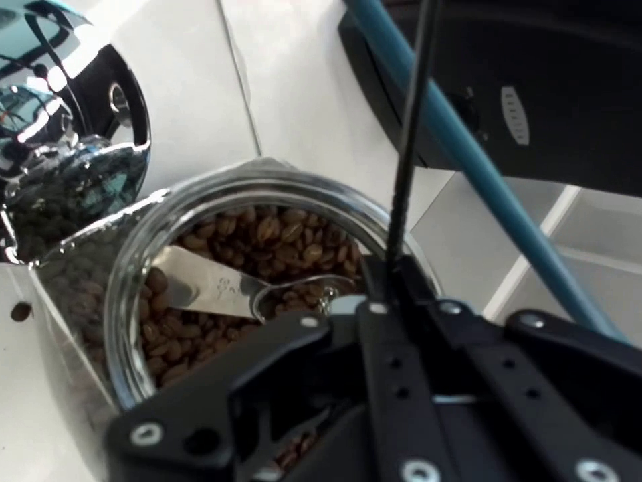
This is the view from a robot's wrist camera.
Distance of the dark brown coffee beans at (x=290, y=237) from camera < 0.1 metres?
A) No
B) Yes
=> A)
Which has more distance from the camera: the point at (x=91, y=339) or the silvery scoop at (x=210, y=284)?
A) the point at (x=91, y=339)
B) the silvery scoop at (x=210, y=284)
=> B)
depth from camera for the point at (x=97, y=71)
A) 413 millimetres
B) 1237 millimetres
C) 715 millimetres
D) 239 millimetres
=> D)
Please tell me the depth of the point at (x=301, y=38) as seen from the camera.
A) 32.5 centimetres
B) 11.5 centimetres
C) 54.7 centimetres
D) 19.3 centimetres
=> A)
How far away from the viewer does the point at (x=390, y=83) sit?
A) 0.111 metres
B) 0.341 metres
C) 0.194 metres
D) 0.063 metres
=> B)
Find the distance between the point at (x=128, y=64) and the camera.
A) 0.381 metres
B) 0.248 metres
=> B)
